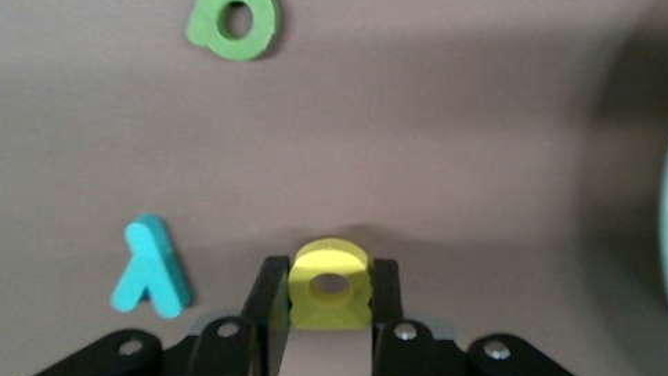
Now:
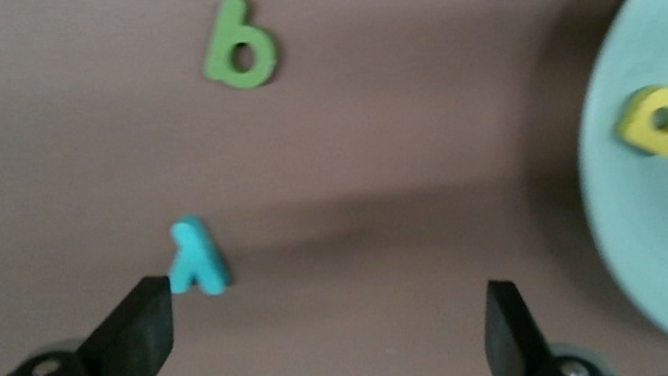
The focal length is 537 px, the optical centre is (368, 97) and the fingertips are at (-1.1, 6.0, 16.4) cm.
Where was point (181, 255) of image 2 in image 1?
[132, 263]
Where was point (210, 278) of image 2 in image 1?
[166, 295]
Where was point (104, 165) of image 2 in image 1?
[51, 140]
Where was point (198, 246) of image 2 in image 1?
[155, 255]
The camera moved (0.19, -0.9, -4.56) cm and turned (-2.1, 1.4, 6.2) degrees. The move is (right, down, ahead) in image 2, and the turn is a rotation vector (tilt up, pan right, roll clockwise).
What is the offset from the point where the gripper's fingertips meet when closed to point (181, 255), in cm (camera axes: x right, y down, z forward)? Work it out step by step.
In image 1: (132, 263)
Lens distortion: small
With the camera's turn undone = (132, 263) rotated by (2.1, -1.4, -6.2) degrees = (137, 268)
Parallax in x = 137 - 181 = -44 px
Pixels from centre = 137 - 368 = -231 px
Depth = (focal length * move right - pixels from centre * move ahead) / parallax = (537 * 0.19 - (-231) * (-4.56)) / (-44) = (102.03 - 1053.36) / (-44) = -951.33 / (-44) = 21.6 cm
Right of the camera = (x - centre x) * depth / focal length = (181 - 368) * 21.6 / 537 = -7.5 cm
Down from the camera = (y - centre y) * depth / focal length = (255 - 97) * 21.6 / 537 = 6.4 cm
From the fingertips = (right, down, depth) - fingertips = (-7.5, 6.4, 21.6) - (-1.1, 6.0, 16.4) = (-6.4, 0.4, 5.2) cm
Between the fingers? no
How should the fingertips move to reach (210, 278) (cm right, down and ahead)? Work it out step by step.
In image 1: (166, 295)
Lens distortion: small
With the camera's turn undone = (166, 295) rotated by (2.1, -1.4, -6.2) degrees = (175, 296)
Parallax in x = 175 - 210 = -35 px
Pixels from centre = 175 - 368 = -193 px
Depth = (focal length * move right - pixels from centre * move ahead) / parallax = (537 * 0.19 - (-193) * (-4.56)) / (-35) = (102.03 - 880.08) / (-35) = -778.05 / (-35) = 22.2 cm
Right of the camera = (x - centre x) * depth / focal length = (210 - 368) * 22.2 / 537 = -6.5 cm
Down from the camera = (y - centre y) * depth / focal length = (278 - 97) * 22.2 / 537 = 7.5 cm
From the fingertips = (right, down, depth) - fingertips = (-6.5, 7.5, 22.2) - (-1.1, 6.0, 16.4) = (-5.4, 1.5, 5.8) cm
Between the fingers? no
